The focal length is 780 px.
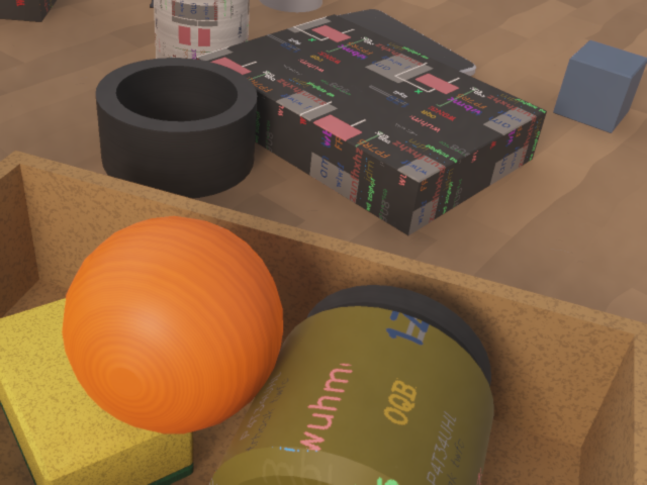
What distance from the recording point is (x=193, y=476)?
32.3 cm

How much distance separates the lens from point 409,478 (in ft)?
0.764

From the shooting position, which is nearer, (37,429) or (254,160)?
(37,429)

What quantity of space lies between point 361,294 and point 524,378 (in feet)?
0.308

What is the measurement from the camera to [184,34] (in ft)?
1.887

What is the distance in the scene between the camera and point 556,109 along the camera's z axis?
0.622 metres

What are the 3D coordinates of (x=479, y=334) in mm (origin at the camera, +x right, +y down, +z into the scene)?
(68, 40, 336)

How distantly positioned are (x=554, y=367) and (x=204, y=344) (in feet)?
0.537

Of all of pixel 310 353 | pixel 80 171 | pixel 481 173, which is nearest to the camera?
pixel 310 353

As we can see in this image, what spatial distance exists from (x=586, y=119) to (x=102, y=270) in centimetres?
46.6

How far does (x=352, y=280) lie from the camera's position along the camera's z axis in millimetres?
342

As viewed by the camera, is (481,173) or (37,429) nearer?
(37,429)

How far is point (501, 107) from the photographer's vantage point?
1.754 feet

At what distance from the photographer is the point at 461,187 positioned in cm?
49.6

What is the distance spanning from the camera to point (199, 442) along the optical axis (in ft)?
1.106

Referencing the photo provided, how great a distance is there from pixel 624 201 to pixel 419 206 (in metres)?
0.162

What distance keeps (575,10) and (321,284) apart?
1.978 feet

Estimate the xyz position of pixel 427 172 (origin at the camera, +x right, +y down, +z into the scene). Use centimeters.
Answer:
(6.1, -4.1, 45.8)

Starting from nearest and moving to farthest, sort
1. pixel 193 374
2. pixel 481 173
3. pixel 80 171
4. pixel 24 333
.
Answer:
pixel 193 374 → pixel 24 333 → pixel 80 171 → pixel 481 173

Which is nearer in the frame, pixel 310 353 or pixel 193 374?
pixel 193 374

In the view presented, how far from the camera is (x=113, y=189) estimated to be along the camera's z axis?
14.00 inches

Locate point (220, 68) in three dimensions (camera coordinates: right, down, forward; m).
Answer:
(-0.069, -0.118, 0.525)
